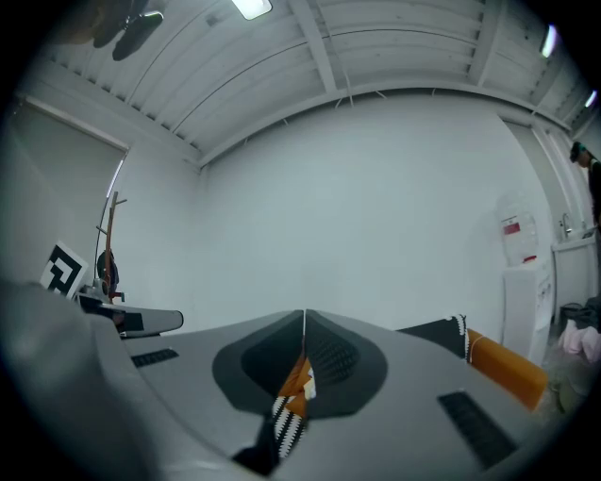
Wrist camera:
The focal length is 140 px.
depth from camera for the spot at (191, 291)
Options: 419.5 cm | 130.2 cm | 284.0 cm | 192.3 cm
130.2 cm

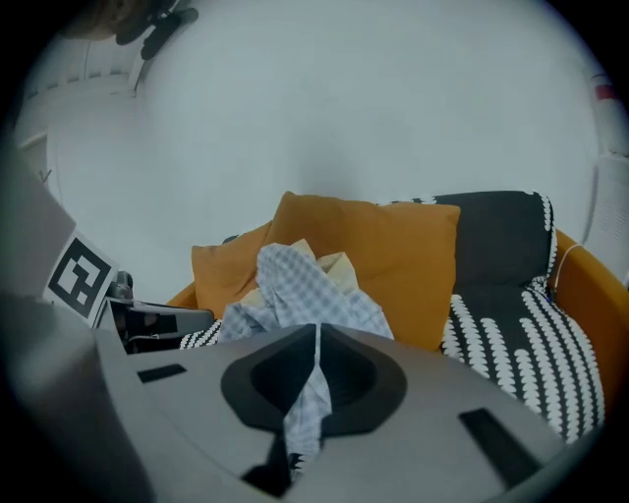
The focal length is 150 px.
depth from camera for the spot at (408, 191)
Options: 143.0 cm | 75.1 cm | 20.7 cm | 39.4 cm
39.4 cm

